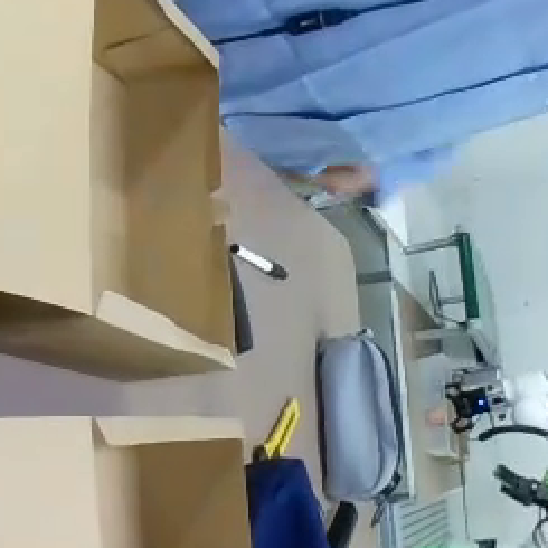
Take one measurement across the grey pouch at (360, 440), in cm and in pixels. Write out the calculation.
Physical size ≈ 20.8 cm
Edges: (355, 334), (364, 499)
Apparent size = √((364 − 355)² + (499 − 334)²) = 165 px
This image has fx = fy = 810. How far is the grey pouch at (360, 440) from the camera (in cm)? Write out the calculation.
Depth = focal length × physical size / apparent size = 810 × 20.8 / 165 = 102.1 cm
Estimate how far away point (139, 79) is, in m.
0.584
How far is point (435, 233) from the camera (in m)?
2.259
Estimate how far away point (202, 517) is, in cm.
55.8
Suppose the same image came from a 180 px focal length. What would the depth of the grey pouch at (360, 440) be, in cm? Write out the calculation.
Depth = focal length × physical size / apparent size = 180 × 20.8 / 165 = 22.7 cm
